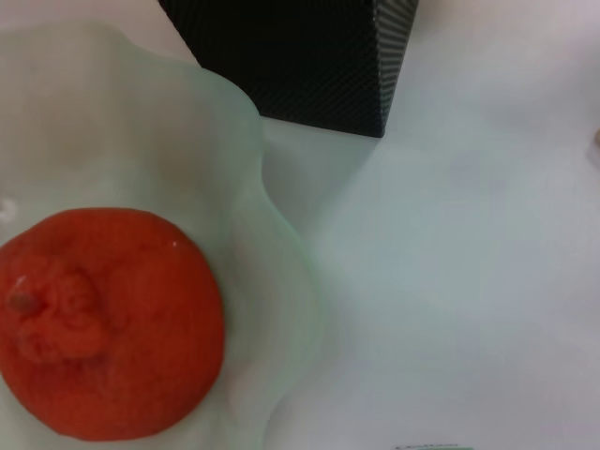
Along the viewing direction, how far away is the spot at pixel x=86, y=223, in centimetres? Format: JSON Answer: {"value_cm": 17.5}
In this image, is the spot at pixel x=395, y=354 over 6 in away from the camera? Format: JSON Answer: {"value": true}
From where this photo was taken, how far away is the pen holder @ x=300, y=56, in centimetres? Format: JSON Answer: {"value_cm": 19.6}
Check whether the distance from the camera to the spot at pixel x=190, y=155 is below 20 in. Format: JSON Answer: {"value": true}
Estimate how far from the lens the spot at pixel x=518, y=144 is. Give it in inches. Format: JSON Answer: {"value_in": 9.0}
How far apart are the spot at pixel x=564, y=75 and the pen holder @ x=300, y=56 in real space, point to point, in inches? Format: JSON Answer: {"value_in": 4.4}
